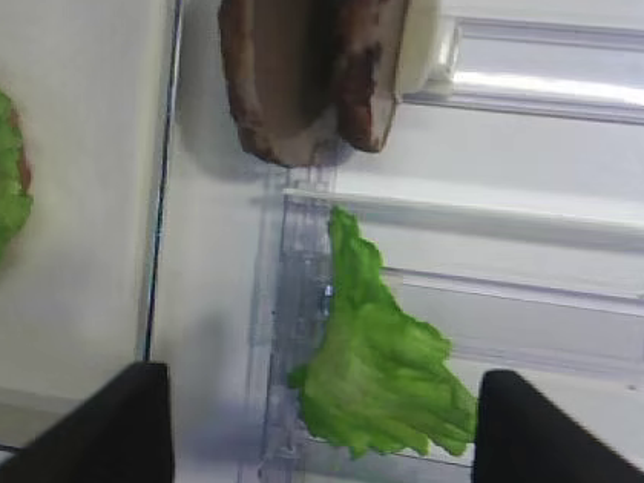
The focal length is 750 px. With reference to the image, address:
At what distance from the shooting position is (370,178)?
0.310 meters

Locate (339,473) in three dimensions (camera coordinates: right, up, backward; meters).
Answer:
(0.008, -0.099, -0.318)

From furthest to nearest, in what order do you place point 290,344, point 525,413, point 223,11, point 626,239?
1. point 290,344
2. point 626,239
3. point 223,11
4. point 525,413

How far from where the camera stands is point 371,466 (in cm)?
31.6

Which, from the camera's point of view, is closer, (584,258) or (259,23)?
(259,23)

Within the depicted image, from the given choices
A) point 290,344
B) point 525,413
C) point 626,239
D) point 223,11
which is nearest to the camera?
point 525,413

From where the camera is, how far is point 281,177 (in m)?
0.315

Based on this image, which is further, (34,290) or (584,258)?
(34,290)

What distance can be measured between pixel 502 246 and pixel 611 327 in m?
0.053

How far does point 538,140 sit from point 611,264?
0.057 metres

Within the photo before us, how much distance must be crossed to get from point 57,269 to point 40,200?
0.101 feet

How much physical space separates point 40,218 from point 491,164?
0.194 metres

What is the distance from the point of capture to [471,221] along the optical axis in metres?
0.304

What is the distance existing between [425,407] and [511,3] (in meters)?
0.164

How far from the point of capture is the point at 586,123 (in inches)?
11.63

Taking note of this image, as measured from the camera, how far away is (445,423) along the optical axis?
248 millimetres

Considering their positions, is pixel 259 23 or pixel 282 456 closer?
pixel 259 23

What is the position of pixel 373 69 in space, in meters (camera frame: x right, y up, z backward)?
(0.015, 0.051, -0.221)

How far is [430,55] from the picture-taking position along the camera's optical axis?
0.822 feet

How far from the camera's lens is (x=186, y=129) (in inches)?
12.63

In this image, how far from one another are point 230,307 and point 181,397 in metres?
0.046

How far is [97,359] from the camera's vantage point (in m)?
0.330

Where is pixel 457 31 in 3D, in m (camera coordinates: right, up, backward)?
(0.054, 0.084, -0.300)
